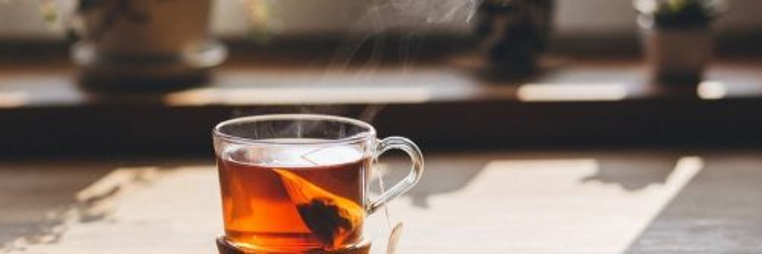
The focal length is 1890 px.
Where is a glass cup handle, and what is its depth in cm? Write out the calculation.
Pixel: (407, 178)
Edge pixels: (374, 212), (409, 140)
Size in pixels = sqrt((409 - 374)**2 + (212 - 140)**2) = 80 px
Physical size ~ 4.1 cm
Depth = focal length * physical size / size in pixels = 1890 * 4.1 / 80 = 96.9 cm
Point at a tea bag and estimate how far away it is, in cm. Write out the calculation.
Pixel: (322, 209)
Edge pixels: (275, 171), (354, 233)
Size in pixels = sqrt((354 - 275)**2 + (233 - 171)**2) = 100 px
Physical size ~ 5.1 cm
Depth = focal length * physical size / size in pixels = 1890 * 5.1 / 100 = 96.4 cm
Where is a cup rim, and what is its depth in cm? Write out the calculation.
Pixel: (293, 117)
Edge pixels: (212, 130), (375, 130)
Size in pixels = 375 - 212 = 163 px
Physical size ~ 8.3 cm
Depth = focal length * physical size / size in pixels = 1890 * 8.3 / 163 = 96.2 cm
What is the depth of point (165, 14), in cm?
138.6
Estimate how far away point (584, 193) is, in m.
1.16
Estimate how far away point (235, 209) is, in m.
0.95
